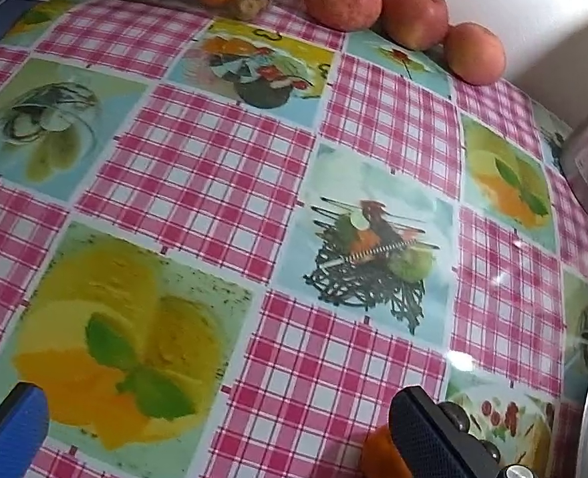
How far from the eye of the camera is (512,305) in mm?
270

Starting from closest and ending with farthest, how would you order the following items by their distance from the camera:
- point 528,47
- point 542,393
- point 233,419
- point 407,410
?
1. point 407,410
2. point 233,419
3. point 542,393
4. point 528,47

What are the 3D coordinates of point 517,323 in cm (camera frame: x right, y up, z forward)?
(16.6, -5.7, 26.5)

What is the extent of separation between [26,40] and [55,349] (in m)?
0.270

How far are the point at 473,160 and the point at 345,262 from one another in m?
0.170

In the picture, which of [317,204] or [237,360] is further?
[317,204]

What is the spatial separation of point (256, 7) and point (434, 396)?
33.9 cm

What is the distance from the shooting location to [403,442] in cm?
10.1

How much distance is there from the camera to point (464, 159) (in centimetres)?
32.3

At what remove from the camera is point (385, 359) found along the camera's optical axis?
0.733ft

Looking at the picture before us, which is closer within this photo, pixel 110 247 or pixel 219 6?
pixel 110 247

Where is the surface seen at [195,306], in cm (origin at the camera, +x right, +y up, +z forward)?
(-5.1, -3.5, 20.6)

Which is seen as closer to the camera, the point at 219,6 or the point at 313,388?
the point at 313,388

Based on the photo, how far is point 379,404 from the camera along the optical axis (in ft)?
0.689

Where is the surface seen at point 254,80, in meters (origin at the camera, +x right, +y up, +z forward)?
(-0.026, 0.120, 0.295)

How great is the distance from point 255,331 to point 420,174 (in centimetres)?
17.6

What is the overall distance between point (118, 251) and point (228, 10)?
0.828 feet

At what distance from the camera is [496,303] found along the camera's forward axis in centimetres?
26.5

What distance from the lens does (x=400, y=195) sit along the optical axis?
284 mm

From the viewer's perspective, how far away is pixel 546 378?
0.252 m

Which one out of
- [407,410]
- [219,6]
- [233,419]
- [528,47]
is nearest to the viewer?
[407,410]

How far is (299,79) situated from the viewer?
31.0cm

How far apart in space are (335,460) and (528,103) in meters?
0.457
